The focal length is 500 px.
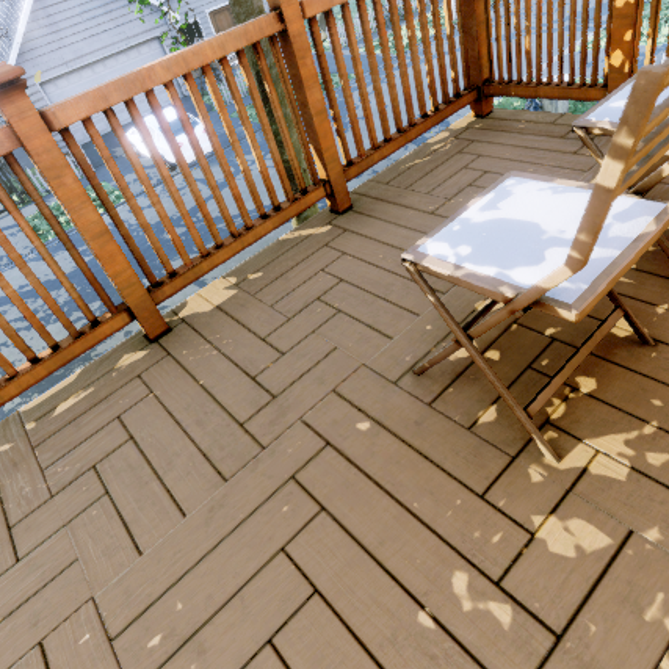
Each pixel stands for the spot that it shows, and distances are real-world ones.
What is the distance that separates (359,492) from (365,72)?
2054cm

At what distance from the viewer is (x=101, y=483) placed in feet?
5.32

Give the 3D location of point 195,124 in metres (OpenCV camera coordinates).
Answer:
(-4.53, -6.83, 15.70)

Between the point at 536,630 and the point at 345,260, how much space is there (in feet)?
4.96

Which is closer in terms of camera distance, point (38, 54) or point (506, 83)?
point (506, 83)

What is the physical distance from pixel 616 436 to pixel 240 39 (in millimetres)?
1847

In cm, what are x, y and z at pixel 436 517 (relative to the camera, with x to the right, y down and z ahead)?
(25, 44, 127)

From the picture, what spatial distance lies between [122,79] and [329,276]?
106 cm

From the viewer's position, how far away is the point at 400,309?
6.13 feet

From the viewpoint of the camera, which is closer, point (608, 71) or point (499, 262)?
point (499, 262)

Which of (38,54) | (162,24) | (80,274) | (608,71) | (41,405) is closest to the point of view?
(41,405)

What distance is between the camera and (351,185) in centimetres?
1190

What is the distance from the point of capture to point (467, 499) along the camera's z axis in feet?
4.21

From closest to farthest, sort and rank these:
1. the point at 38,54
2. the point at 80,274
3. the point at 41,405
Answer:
the point at 41,405
the point at 80,274
the point at 38,54

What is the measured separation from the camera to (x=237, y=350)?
76.3 inches

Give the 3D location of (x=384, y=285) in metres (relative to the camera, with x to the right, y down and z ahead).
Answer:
(0.20, -0.20, 2.00)

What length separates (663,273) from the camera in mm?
1665

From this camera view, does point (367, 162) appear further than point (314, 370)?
Yes

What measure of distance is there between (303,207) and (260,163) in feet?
1.02

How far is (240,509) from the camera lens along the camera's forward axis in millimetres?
1423

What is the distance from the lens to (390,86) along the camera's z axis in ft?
8.03

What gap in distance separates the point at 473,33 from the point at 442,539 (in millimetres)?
2622

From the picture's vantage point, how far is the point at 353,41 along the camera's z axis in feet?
7.23
